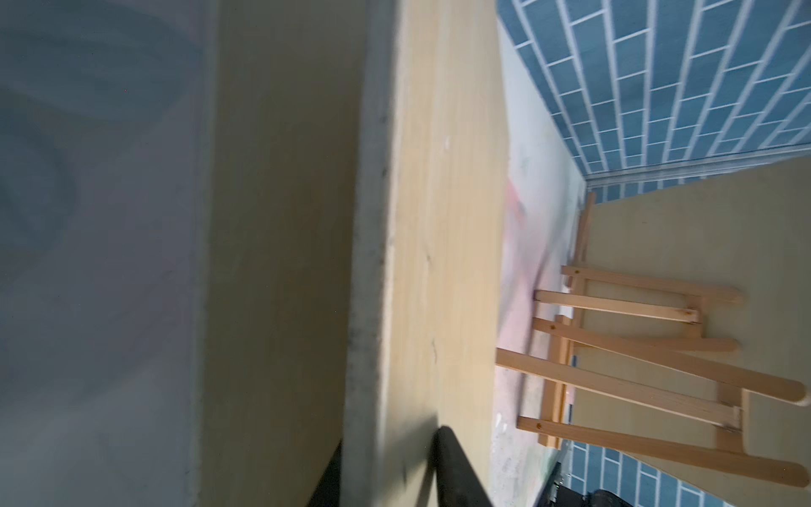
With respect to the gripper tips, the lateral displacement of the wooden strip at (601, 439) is two hundred sixty-seven millimetres to the right.
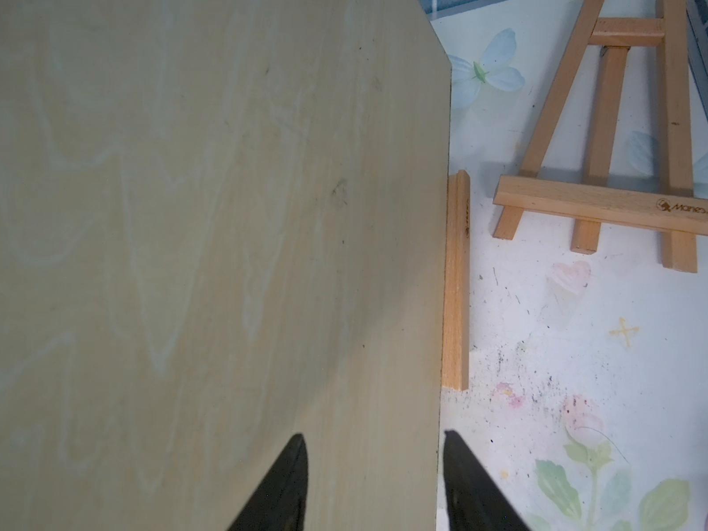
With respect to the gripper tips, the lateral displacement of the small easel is two hundred seventy-two millimetres to the right.
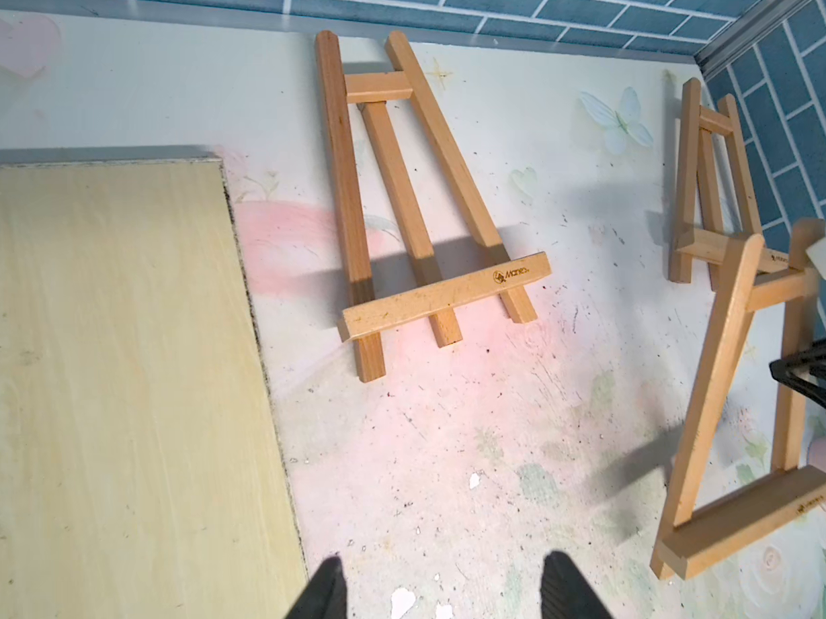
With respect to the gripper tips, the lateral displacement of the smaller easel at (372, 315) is fifty-three millimetres to the left.
